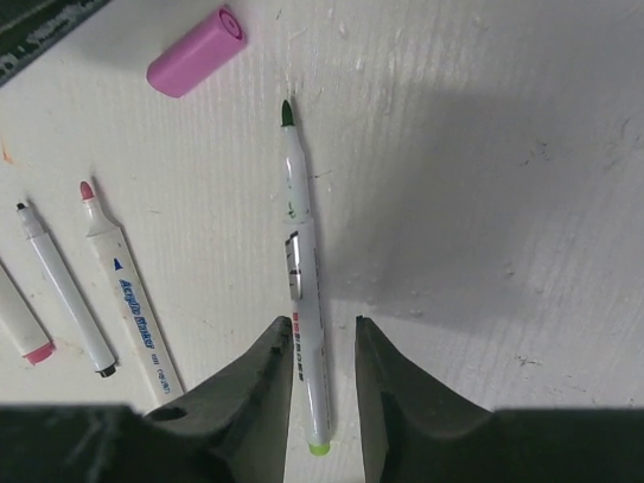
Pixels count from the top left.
Operator: Along the approach direction, how far is the white pen at pixel (299, 223) past the fingertips?
1) 0.2 in 2) 0.1 in 3) 0.9 in 4) 0.4 in
Robot: 3
Operator: Measure the sideways offset of the white pen at pixel (299, 223) from the jaws.
Robot: Left 0.3 in.
Operator: How far is the pink cap at pixel (215, 39) from my fingertips?
1) 1.3 in 2) 2.2 in 3) 0.8 in 4) 3.6 in
Robot: 4
